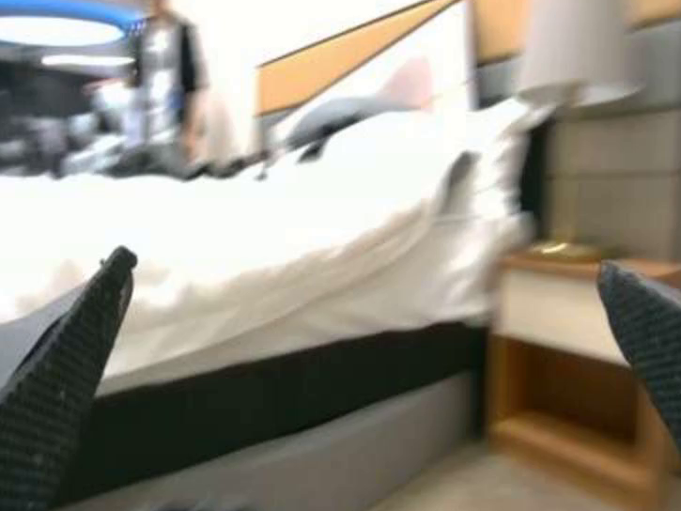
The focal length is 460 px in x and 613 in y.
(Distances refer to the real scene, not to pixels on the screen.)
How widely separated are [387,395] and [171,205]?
570 millimetres

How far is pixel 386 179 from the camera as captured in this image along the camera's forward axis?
40.46 inches

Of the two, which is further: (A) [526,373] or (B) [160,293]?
(A) [526,373]

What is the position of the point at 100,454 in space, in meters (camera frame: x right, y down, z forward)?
(-0.344, 0.213, 0.649)

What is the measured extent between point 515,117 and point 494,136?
9.9 cm

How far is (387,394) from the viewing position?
1031 millimetres

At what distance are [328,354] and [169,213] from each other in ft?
1.23

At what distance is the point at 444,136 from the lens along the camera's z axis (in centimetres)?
115.0

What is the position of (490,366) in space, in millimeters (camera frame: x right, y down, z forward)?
(428, 239, 1319)

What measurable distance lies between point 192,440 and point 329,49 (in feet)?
5.63

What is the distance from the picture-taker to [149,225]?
65.2 cm

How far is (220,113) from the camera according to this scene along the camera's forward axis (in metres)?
3.03

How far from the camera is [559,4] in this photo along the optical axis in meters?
1.12

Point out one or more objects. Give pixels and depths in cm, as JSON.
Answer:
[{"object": "bed", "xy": [256, 239], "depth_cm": 75.8}]

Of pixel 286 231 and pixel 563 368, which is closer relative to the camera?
pixel 286 231

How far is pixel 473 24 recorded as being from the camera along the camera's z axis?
1.54m

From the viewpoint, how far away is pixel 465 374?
1247 millimetres

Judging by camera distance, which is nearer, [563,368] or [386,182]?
[386,182]
